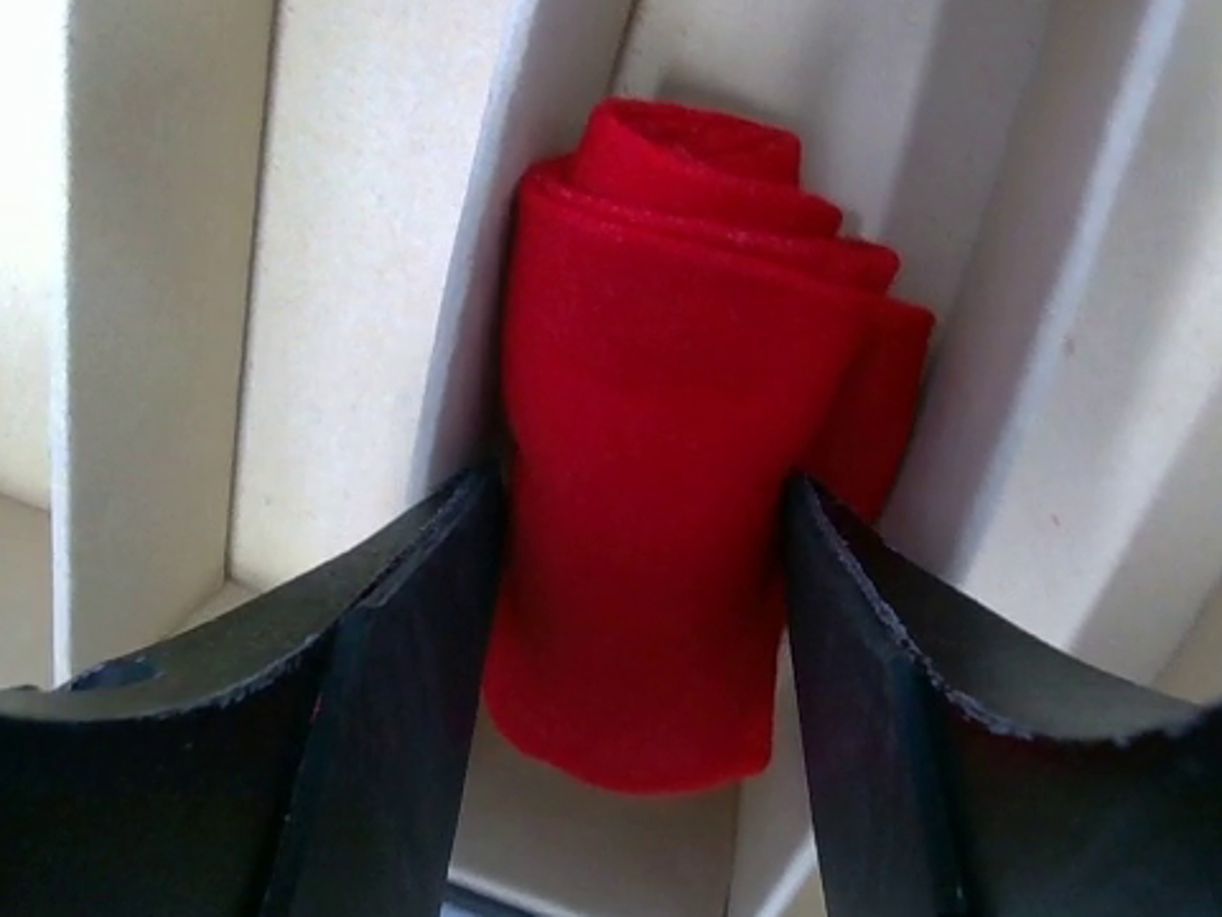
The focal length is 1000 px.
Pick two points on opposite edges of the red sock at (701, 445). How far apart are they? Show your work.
Physical size ≈ 9.3 cm
Edge pixels: (658, 789), (742, 120)
Apparent size = √((742 − 658)² + (789 − 120)²) = 674 px
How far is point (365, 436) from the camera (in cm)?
17.8
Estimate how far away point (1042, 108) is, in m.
0.124
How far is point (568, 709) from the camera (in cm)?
13.9
